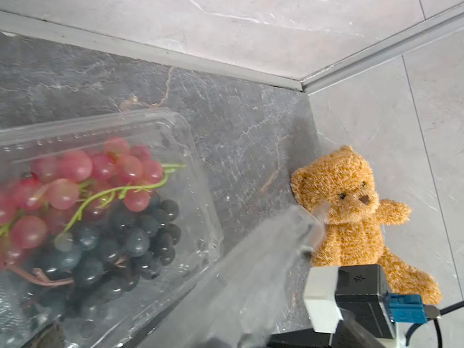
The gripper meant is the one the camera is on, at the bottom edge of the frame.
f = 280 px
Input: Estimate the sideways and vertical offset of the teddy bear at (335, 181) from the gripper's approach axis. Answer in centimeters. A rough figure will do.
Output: 22 cm right, 11 cm down
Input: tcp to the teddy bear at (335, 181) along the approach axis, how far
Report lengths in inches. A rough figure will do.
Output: Roughly 13 in
